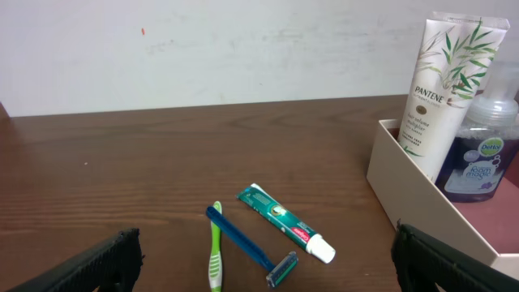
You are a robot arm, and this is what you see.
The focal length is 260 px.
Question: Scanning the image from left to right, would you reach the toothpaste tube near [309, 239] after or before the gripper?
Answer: After.

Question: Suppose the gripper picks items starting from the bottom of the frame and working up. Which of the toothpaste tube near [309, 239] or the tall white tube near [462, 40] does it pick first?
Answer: The toothpaste tube.

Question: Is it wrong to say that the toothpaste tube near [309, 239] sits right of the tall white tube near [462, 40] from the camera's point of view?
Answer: Yes.

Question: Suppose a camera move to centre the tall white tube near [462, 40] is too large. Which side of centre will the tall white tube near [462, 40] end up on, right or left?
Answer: Left.

